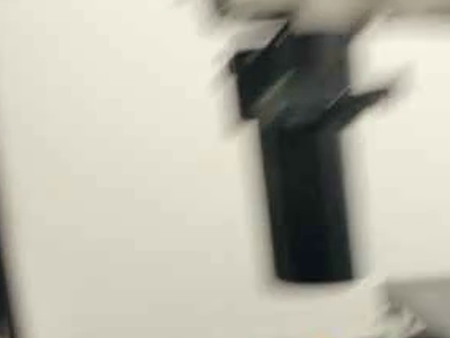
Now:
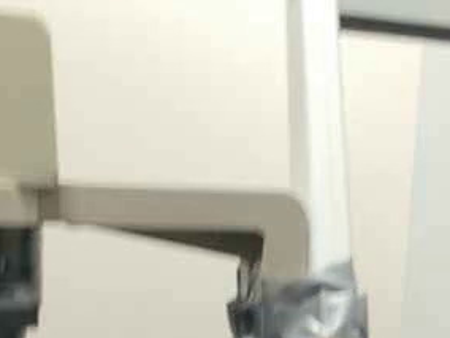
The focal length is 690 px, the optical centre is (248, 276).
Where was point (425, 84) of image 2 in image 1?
out of view
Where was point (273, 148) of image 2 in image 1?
out of view
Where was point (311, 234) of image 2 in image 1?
out of view
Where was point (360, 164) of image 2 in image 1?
out of view
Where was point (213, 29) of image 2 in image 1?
out of view
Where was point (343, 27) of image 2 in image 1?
out of view
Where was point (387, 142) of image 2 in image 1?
out of view
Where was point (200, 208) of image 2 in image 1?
out of view
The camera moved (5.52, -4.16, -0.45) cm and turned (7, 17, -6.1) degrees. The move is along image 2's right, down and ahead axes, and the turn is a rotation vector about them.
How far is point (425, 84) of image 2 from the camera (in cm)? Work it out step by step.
In image 1: out of view, so can't triangulate
Estimated depth ≈ 69.3 cm
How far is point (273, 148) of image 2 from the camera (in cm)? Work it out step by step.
In image 1: out of view, so can't triangulate
Estimated depth ≈ 107.1 cm
